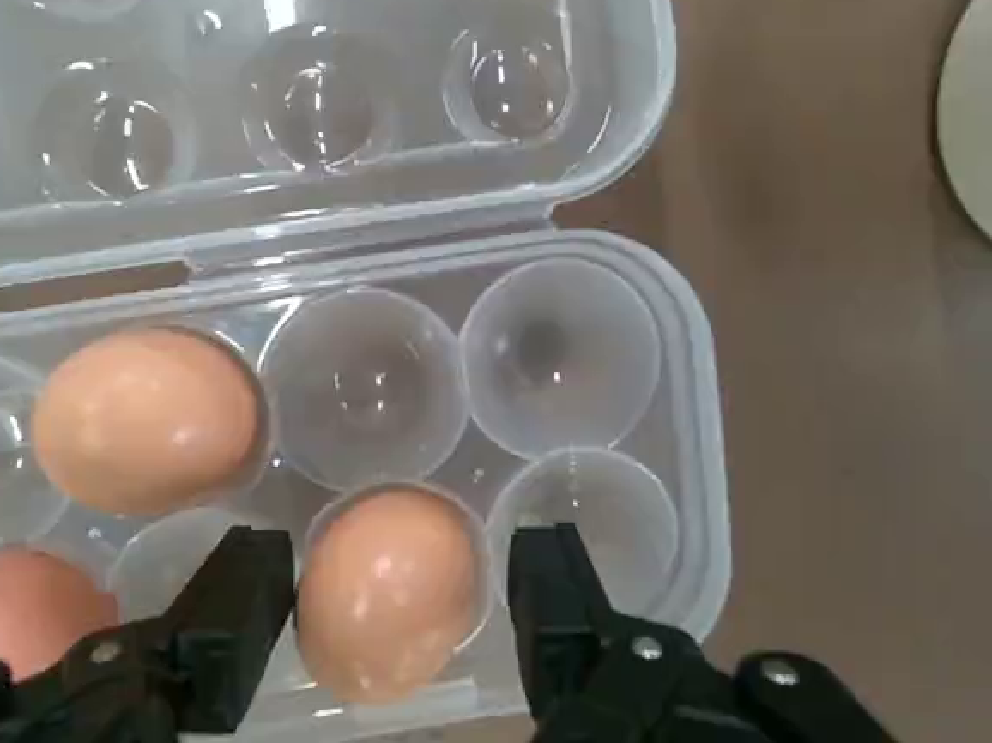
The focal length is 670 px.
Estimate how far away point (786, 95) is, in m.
0.18
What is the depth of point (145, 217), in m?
0.16
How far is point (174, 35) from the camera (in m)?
0.16
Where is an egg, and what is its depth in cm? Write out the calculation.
Location: (392, 580)
Endpoints: (391, 483), (391, 699)
Size in the image = 699 - 483 = 216 px
Actual size ≈ 4.7 cm
Depth = focal length × actual size / size in the image = 670 × 4.7 / 216 = 14.6 cm
